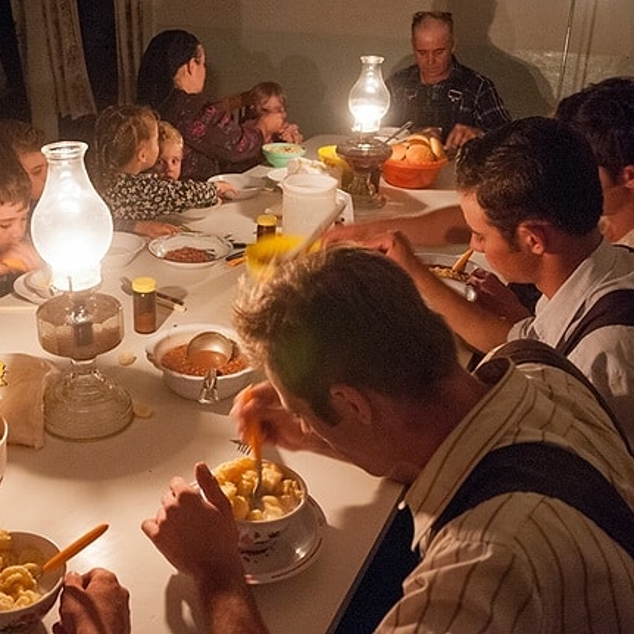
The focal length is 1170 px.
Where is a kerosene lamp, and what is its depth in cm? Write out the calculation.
Pixel: (78, 300)
Endpoints: (63, 141), (90, 439)
Apparent span = √((90 - 63)² + (439 - 141)²) = 299 px
True span ≈ 46.4 cm
Distance = focal length × true span / apparent span = 1170 × 46.4 / 299 = 181.6 cm
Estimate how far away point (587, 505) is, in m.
1.21
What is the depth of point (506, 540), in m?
1.17
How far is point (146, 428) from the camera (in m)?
1.74
